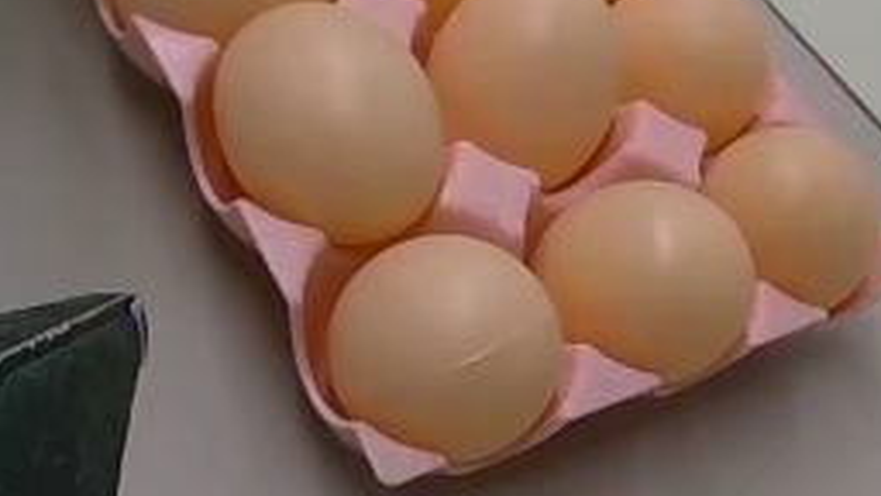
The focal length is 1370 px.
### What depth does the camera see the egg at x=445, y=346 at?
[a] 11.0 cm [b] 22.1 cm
[b] 22.1 cm

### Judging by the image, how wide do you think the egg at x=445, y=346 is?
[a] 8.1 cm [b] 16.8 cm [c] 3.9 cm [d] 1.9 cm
[c] 3.9 cm

